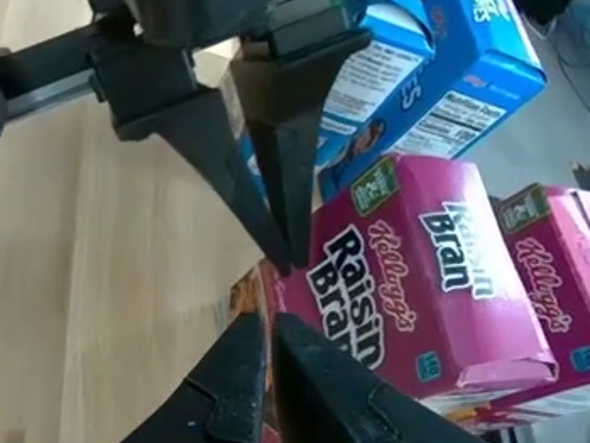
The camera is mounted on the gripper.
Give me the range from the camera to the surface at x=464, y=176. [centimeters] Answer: Estimated at 17.9 cm.
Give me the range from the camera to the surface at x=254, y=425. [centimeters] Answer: Estimated at 6.3 cm.
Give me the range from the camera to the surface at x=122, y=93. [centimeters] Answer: Estimated at 14.1 cm.
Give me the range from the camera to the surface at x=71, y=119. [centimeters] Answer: Estimated at 32.0 cm.
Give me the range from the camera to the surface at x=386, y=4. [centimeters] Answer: Estimated at 21.4 cm.
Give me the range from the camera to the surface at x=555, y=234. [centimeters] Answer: Estimated at 20.5 cm.
